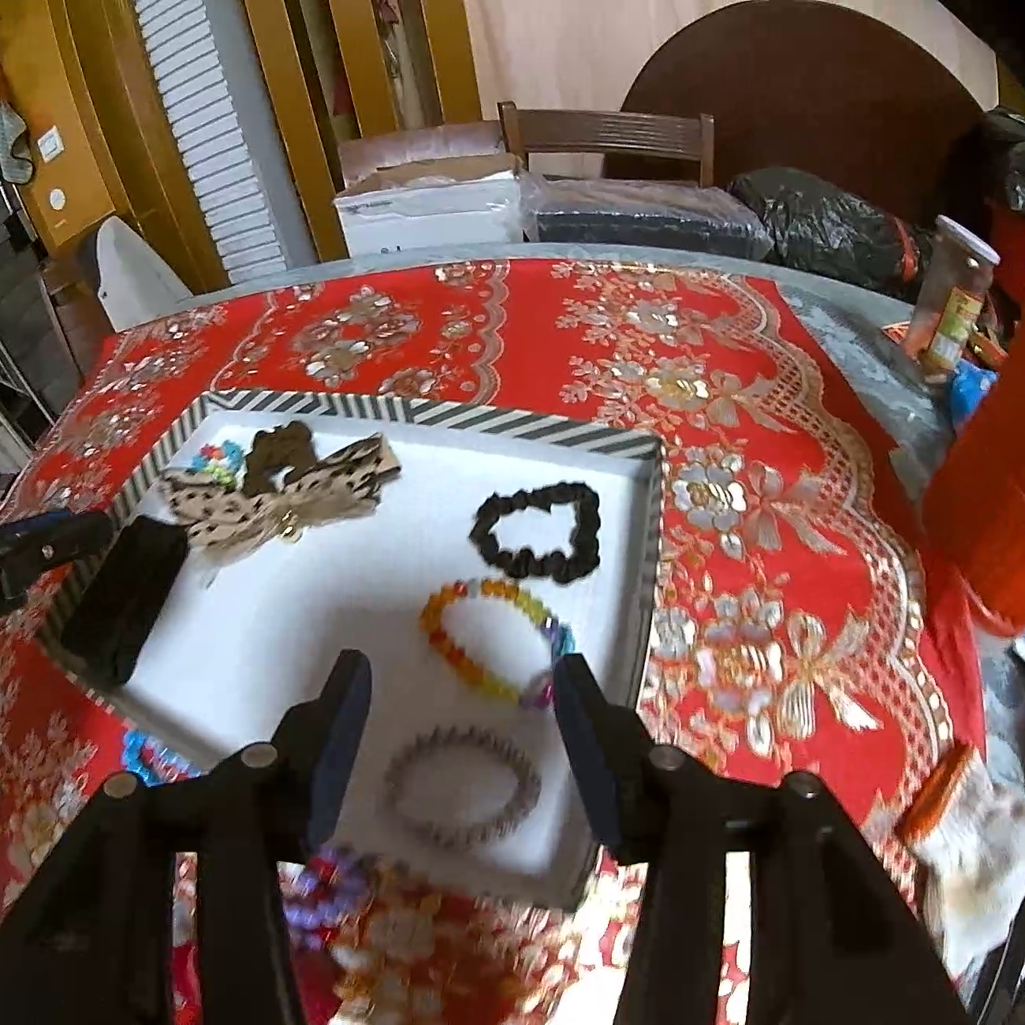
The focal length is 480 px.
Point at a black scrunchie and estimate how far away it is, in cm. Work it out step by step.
Location: (519, 564)
Edges: (470, 533), (597, 533)
Size in pixels = 597 - 470 = 127 px
Real size ≈ 6.6 cm
Distance from the camera = focal length * real size / size in pixels = 480 * 6.6 / 127 = 24.9 cm
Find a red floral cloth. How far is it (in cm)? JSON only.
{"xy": [809, 642], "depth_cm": 19.5}
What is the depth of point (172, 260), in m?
0.916
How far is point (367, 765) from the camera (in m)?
0.195
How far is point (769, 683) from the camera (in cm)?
18.9
